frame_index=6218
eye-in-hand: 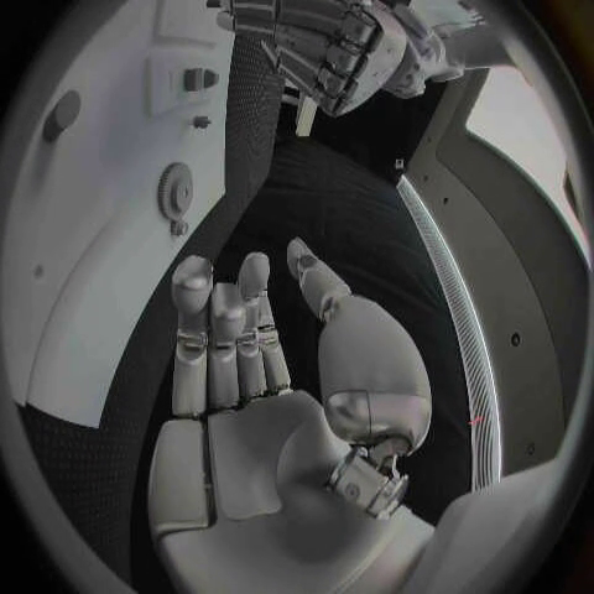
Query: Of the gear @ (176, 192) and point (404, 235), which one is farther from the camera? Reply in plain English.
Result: I'd go with point (404, 235).
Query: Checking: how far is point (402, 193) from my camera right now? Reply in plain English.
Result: Point (402, 193) sits about 2.12 metres away.
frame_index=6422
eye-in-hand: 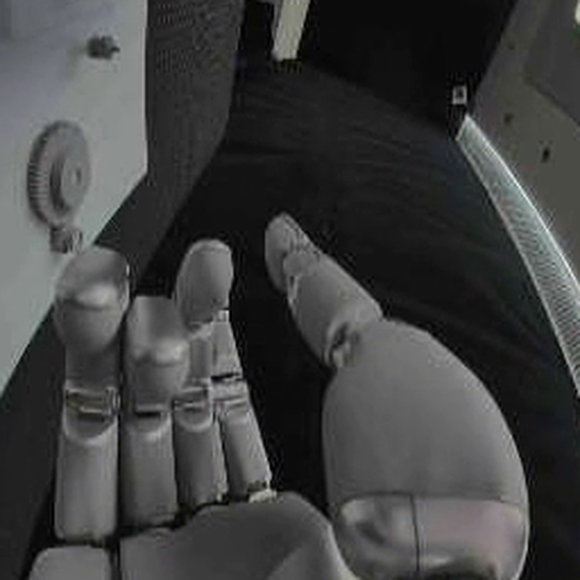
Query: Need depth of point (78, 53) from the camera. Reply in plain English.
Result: About 0.16 metres from the camera.
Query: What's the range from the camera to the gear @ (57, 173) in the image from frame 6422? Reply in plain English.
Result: I'd estimate 0.17 metres.
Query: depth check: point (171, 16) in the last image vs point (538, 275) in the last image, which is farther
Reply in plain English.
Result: point (538, 275) in the last image
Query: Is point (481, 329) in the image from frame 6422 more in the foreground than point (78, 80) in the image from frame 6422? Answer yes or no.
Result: no
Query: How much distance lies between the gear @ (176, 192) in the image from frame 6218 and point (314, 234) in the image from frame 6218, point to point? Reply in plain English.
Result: About 0.98 metres apart.
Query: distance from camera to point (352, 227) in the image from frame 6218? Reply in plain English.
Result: It's 1.24 metres away.
